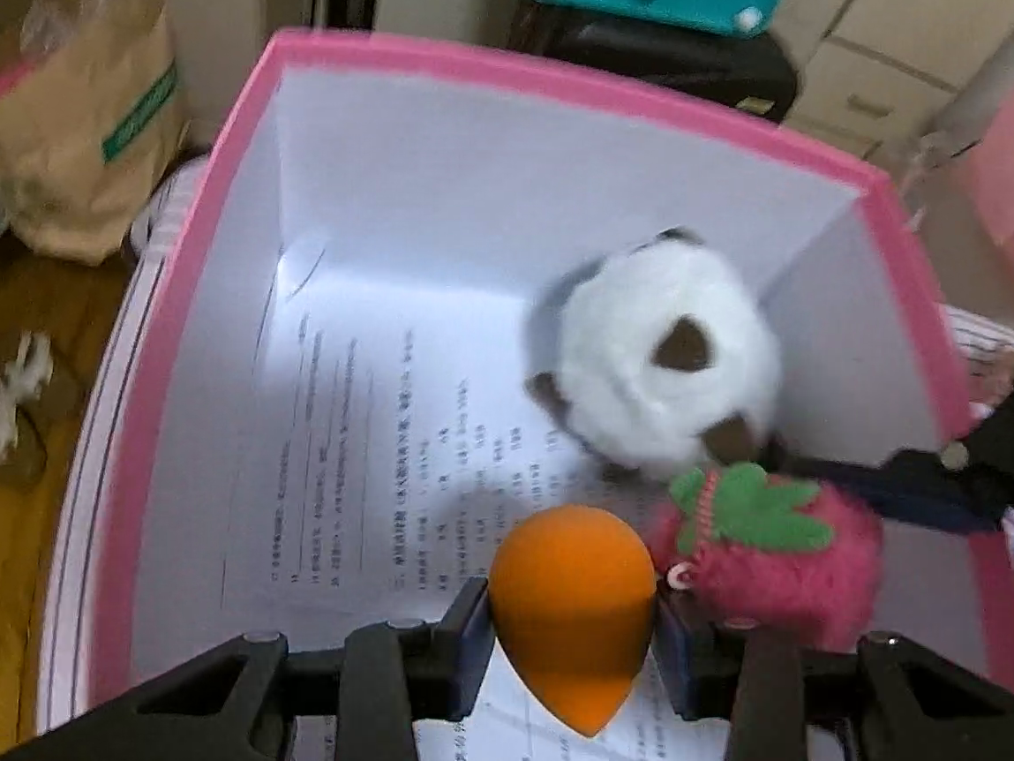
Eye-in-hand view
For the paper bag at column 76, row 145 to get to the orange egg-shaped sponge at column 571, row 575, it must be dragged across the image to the right.
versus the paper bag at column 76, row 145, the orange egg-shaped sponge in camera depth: closer
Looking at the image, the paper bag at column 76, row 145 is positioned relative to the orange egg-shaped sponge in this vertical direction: up.
